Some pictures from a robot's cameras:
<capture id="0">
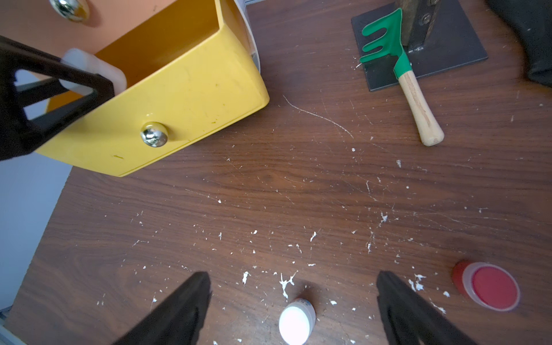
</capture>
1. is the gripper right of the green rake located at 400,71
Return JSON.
{"value": false}
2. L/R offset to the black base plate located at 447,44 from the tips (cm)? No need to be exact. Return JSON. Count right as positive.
{"right_cm": 23}
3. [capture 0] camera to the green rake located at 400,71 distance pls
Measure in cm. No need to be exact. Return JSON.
{"value_cm": 25}
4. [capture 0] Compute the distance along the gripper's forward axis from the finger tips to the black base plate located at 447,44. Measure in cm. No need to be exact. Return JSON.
{"value_cm": 26}
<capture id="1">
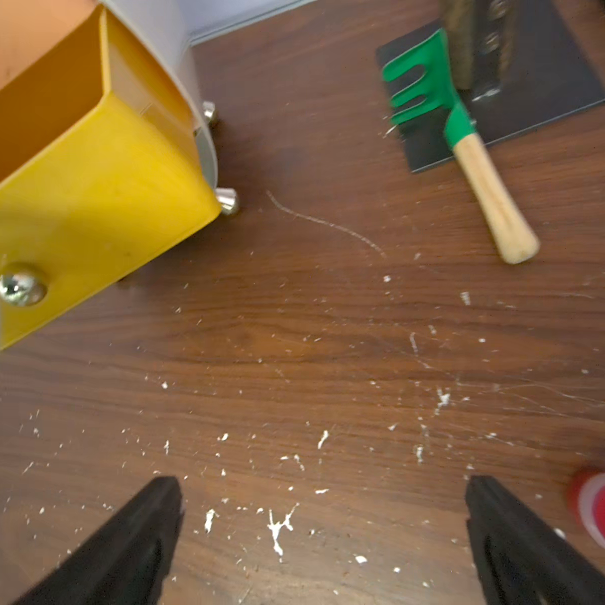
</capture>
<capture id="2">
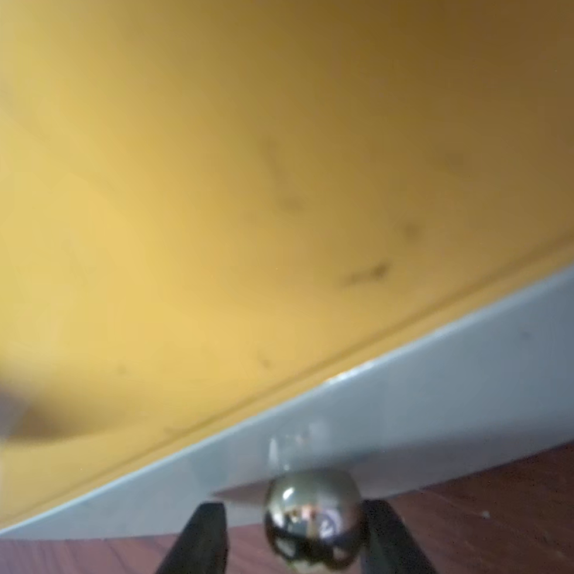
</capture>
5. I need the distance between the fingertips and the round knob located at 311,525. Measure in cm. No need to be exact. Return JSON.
{"value_cm": 2}
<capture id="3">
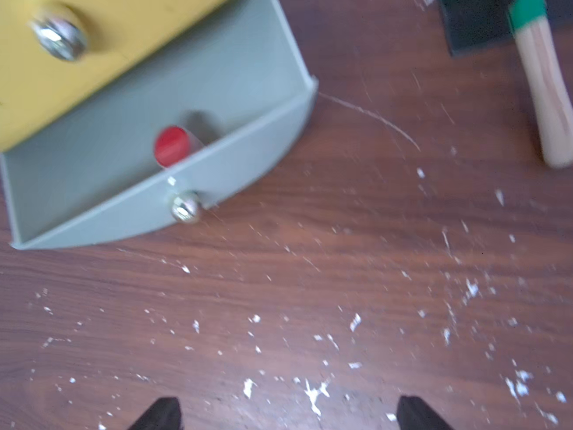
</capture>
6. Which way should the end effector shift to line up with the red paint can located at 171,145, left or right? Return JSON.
{"value": "left"}
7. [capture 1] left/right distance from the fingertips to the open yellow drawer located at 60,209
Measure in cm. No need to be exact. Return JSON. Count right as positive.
{"right_cm": -13}
